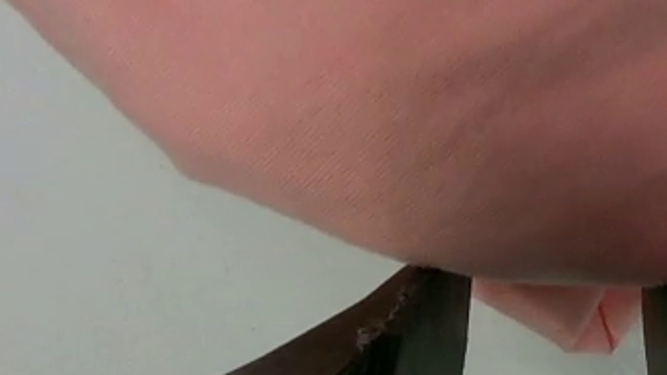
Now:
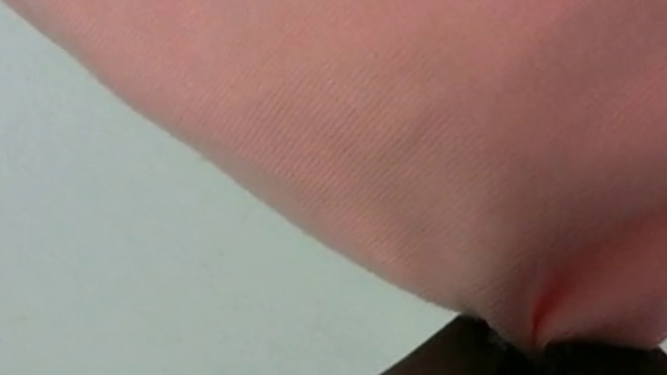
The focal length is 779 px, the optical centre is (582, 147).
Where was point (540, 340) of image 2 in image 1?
on the gripper
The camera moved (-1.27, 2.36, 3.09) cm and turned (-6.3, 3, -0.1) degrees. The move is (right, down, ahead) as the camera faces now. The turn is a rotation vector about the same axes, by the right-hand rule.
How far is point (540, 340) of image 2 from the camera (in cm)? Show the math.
Match in image 1: it moves with the camera, so can't triangulate
Estimated depth ~ 9.4 cm
